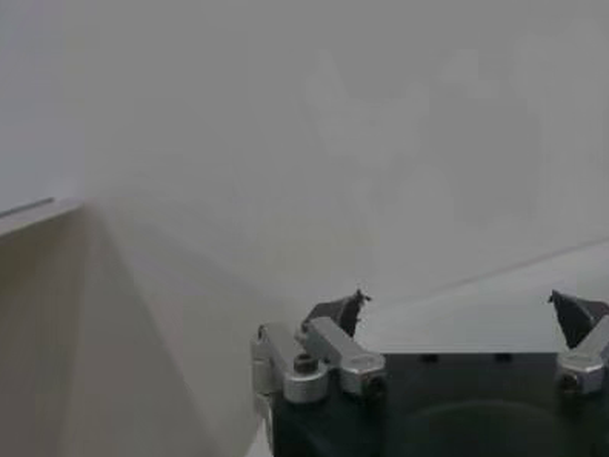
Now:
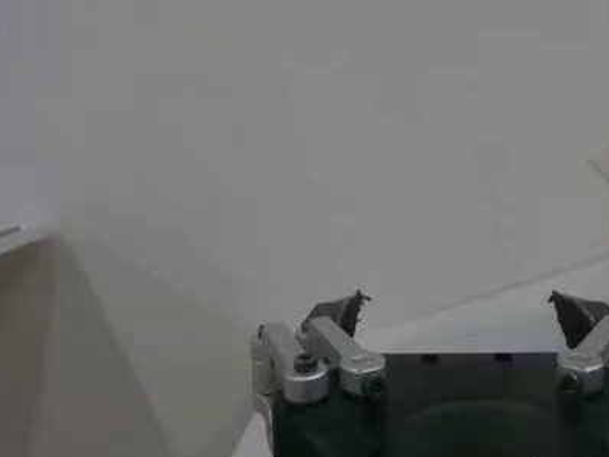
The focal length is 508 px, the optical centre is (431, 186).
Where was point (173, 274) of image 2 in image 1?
[202, 247]
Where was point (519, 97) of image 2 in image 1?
[546, 71]
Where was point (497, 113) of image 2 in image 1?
[524, 87]
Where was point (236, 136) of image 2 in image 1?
[263, 110]
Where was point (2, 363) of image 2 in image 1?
[39, 332]
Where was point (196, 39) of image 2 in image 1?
[224, 12]
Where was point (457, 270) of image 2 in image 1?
[482, 244]
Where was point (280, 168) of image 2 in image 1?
[307, 142]
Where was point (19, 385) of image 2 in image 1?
[55, 353]
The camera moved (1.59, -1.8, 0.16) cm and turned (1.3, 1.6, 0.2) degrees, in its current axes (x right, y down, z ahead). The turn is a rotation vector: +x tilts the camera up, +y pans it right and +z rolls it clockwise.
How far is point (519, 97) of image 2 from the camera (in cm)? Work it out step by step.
In image 1: (546, 71)
Lens distortion: small
With the camera's turn undone = (546, 71) rotated by (-1.3, -1.6, -0.2) degrees = (530, 83)
Parallax in y = 83 - 97 = -14 px
Pixels from centre = 83 - 186 = -103 px
Depth = (focal length * move down - pixels from centre * move ahead) / parallax = (508 * (-1.8) - (-103) * 0.16) / (-14) = (-914.4 - (-16.48)) / (-14) = -897.92 / (-14) = 64.1 cm
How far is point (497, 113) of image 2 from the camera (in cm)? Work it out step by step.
In image 1: (524, 87)
Lens distortion: small
With the camera's turn undone = (524, 87) rotated by (-1.3, -1.6, -0.2) degrees = (509, 99)
Parallax in y = 99 - 113 = -14 px
Pixels from centre = 99 - 186 = -87 px
Depth = (focal length * move down - pixels from centre * move ahead) / parallax = (508 * (-1.8) - (-87) * 0.16) / (-14) = (-914.4 - (-13.92)) / (-14) = -900.48 / (-14) = 64.3 cm
